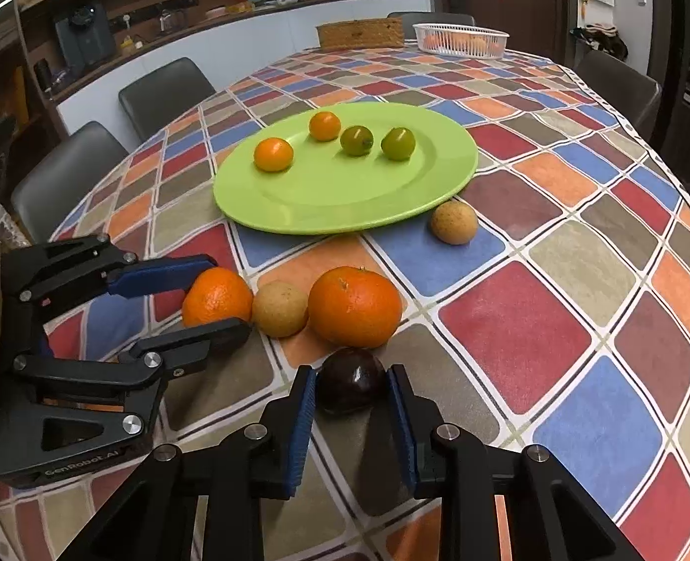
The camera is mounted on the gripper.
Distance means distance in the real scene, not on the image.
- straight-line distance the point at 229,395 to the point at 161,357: 0.048 m
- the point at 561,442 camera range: 0.097 m
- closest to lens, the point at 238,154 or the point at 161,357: the point at 161,357
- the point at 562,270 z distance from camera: 0.154 m
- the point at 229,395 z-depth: 0.137 m
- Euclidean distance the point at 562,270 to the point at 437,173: 0.109 m
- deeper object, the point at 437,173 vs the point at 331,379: the point at 437,173
